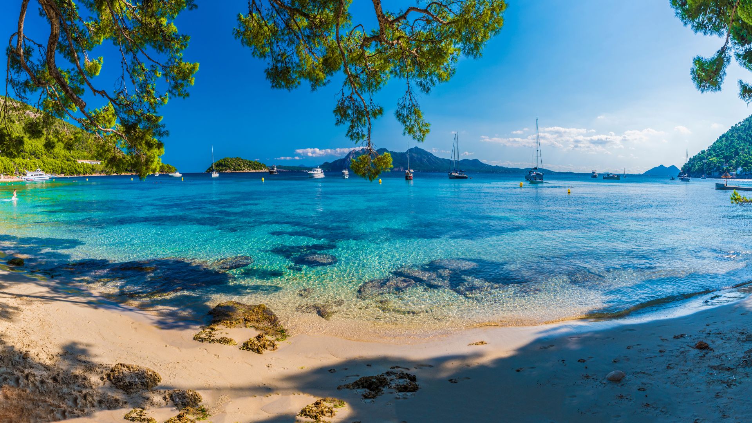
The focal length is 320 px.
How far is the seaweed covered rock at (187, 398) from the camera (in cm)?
382.0
